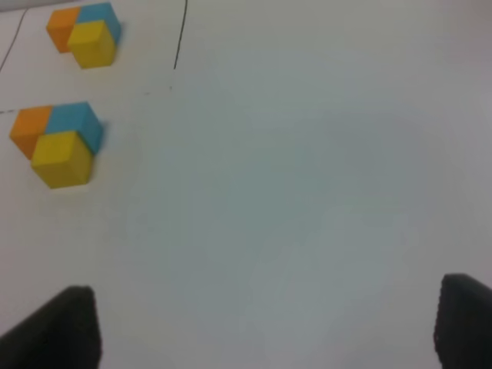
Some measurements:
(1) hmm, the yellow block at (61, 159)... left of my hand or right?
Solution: left
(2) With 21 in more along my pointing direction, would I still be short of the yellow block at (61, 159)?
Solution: no
